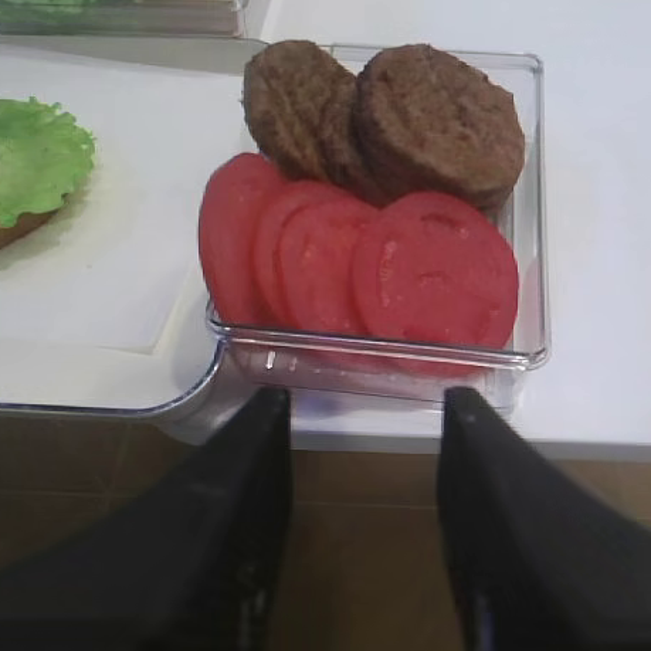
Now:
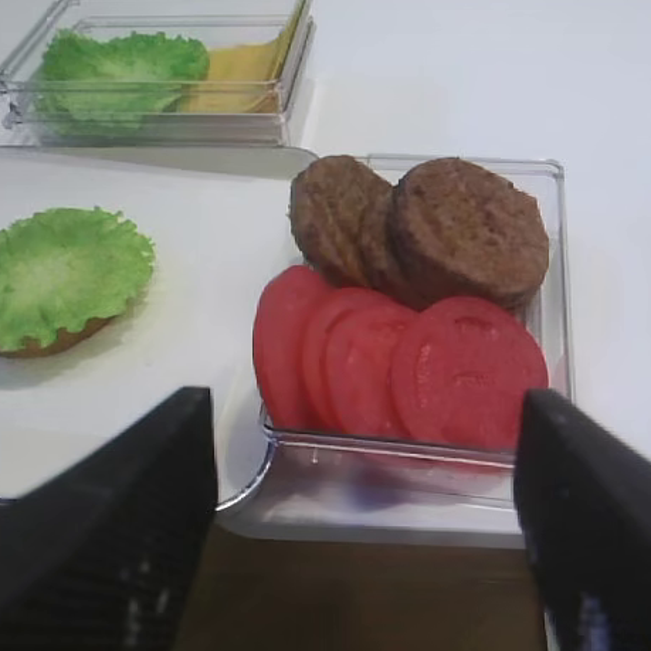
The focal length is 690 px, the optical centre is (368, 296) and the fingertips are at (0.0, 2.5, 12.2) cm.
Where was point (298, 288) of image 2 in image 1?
[251, 178]
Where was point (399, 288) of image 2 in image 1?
[361, 183]
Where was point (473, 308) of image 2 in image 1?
[441, 205]
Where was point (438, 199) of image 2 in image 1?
[407, 87]
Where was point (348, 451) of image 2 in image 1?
[303, 350]
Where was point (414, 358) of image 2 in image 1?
[377, 255]
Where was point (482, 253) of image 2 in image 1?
[453, 147]
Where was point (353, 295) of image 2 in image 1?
[312, 189]
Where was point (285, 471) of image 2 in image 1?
[238, 377]
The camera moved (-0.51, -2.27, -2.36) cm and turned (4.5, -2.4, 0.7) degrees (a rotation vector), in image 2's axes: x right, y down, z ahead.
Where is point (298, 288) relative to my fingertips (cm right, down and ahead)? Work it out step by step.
Match in image 1: (251, 178)
Lens distortion: small
Without the rotation = (251, 178) rotated by (-4.5, 2.4, -0.7) degrees = (281, 235)
Parallax in y = 235 - 288 = -53 px
Pixels from centre = 235 - 296 = -61 px
Depth = (focal length × move down - pixels from centre × move ahead) / parallax = (690 × (-2.27) - (-61) × (-2.36)) / (-53) = (-1566.3 - 143.96) / (-53) = -1710.26 / (-53) = 32.3 cm
Right of the camera = (x - centre x) × depth / focal length = (298 - 368) × 32.3 / 690 = -3.3 cm
Down from the camera = (y - centre y) × depth / focal length = (288 - 296) × 32.3 / 690 = -0.4 cm
Offset = (right, down, depth) - fingertips = (-3.3, -0.4, 32.3) - (0.0, 2.5, 12.2) = (-3.3, -2.9, 20.1) cm
Is that point where the fingertips would close? no
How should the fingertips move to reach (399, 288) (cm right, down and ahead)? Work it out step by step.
Match in image 1: (361, 183)
Lens distortion: small
Without the rotation = (361, 183) rotated by (-4.5, 2.4, -0.7) degrees = (389, 238)
Parallax in y = 238 - 288 = -50 px
Pixels from centre = 238 - 296 = -58 px
Depth = (focal length × move down - pixels from centre × move ahead) / parallax = (690 × (-2.27) - (-58) × (-2.36)) / (-50) = (-1566.3 - 136.88) / (-50) = -1703.18 / (-50) = 34.1 cm
Right of the camera = (x - centre x) × depth / focal length = (399 - 368) × 34.1 / 690 = 1.5 cm
Down from the camera = (y - centre y) × depth / focal length = (288 - 296) × 34.1 / 690 = -0.4 cm
Offset = (right, down, depth) - fingertips = (1.5, -0.4, 34.1) - (0.0, 2.5, 12.2) = (1.5, -2.9, 21.9) cm
Is that point where the fingertips would close? no
